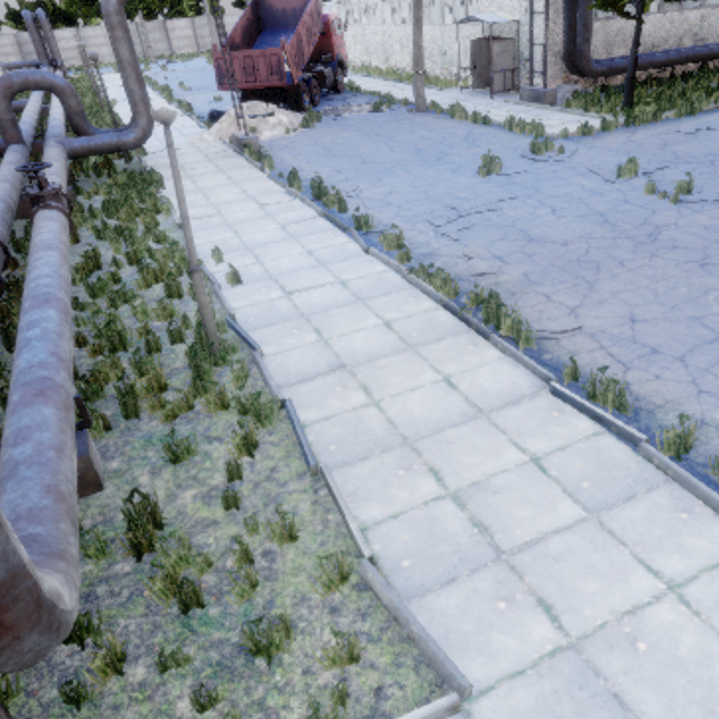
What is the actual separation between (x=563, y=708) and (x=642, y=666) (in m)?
0.69

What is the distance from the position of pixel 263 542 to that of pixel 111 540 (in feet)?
5.08

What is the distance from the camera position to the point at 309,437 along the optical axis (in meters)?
7.51

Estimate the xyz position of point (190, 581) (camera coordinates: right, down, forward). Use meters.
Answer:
(-1.38, 1.86, 5.39)

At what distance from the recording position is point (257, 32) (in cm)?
3148

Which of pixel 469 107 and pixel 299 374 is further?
pixel 469 107

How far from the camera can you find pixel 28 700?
16.5ft

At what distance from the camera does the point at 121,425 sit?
27.3 ft

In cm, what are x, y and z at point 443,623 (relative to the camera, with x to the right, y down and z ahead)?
(69, 214, 498)

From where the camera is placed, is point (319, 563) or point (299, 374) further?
point (299, 374)

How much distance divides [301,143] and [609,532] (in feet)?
68.5

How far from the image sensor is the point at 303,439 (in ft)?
23.8

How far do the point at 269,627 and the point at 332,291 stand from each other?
7113 millimetres

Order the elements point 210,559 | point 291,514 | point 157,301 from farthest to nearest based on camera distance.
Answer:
point 157,301 → point 291,514 → point 210,559

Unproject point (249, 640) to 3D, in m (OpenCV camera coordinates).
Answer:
(-0.82, 2.17, 4.90)

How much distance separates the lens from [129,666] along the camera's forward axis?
5.14 m

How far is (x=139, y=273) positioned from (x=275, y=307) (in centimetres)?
296

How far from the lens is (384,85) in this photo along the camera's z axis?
3630 centimetres

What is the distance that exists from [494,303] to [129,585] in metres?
6.17

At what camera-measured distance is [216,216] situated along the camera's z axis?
16.3 metres

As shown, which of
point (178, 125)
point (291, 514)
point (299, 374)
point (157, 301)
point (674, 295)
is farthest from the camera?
point (178, 125)

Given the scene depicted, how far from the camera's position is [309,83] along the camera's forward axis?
99.1 feet
